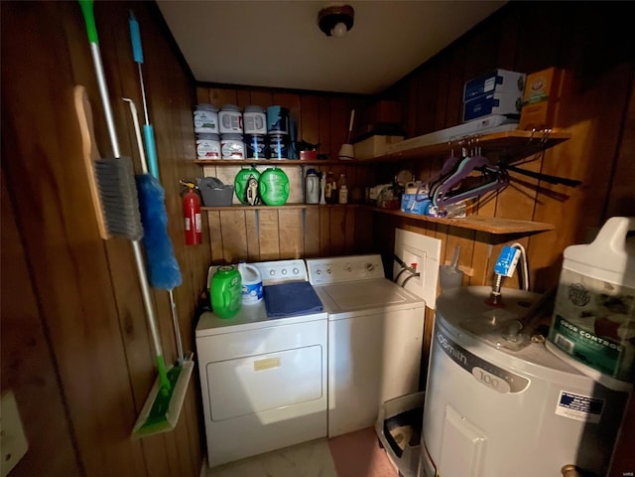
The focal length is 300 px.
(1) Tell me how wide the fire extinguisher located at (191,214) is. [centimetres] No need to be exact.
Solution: 8 cm.
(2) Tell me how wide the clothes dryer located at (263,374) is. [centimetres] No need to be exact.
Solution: 70 cm.
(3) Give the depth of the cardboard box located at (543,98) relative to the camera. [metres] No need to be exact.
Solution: 1.11 m.
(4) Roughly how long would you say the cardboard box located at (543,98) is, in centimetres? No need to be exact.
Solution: 25 cm.
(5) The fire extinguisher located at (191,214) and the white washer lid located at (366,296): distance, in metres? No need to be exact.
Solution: 1.13 m.
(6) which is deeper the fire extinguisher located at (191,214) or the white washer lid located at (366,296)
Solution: The white washer lid.
